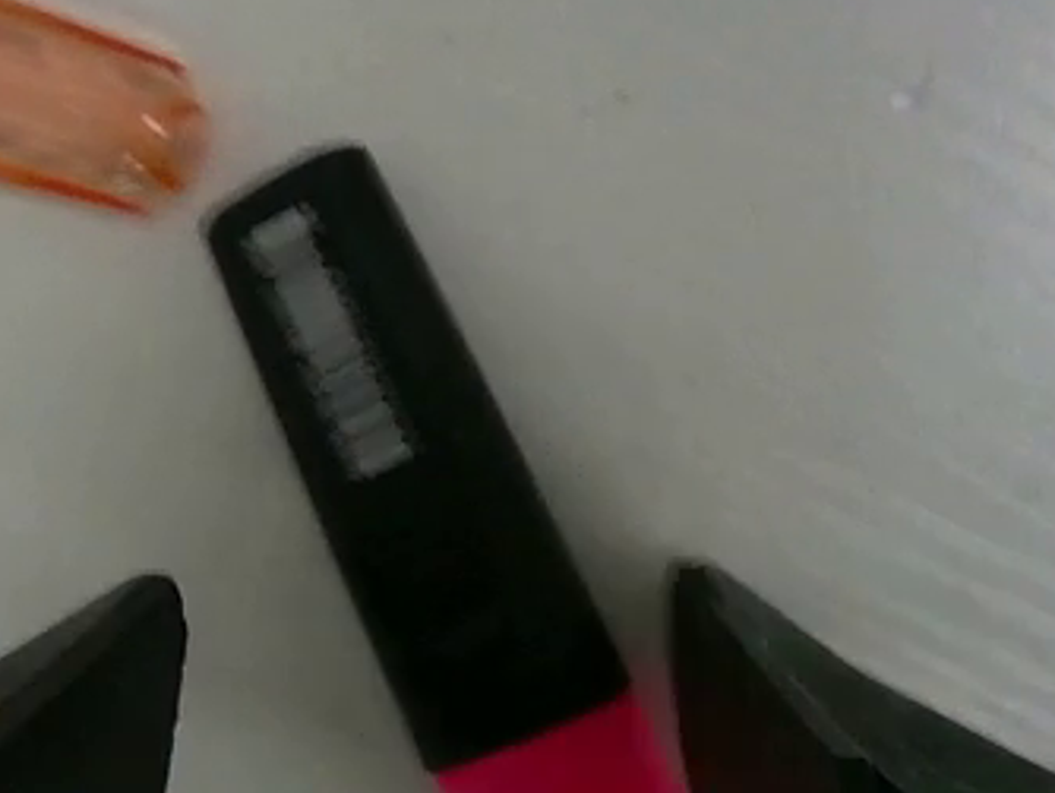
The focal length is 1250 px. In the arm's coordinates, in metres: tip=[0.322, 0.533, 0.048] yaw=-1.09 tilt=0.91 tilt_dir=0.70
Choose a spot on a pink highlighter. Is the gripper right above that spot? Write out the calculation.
Pink highlighter: at (503, 668)
Where the gripper would land: (426, 600)
Error right in the picture ≈ 0.010 m
Error up in the picture ≈ -0.007 m
Picture right, in the arm's axes = (cos(yaw), sin(yaw)) = (cos(-1.09), sin(-1.09)) = (0.462, -0.887)
Picture up, in the arm's axes = (-sin(yaw), cos(yaw)) = (0.887, 0.462)
Move = error right × picture right + error up × picture up = 0.010 × (0.462, -0.887) + (-0.007) × (0.887, 0.462) = (-0.002, -0.012) m
Target = tip + move = (0.322, 0.533) + (-0.002, -0.012) = (0.320, 0.521) m
Distance to move = √((-0.002)² + (-0.012)²) = 0.012 m
Lined up (within 0.02 m)? 0.012 < 0.02, so yes
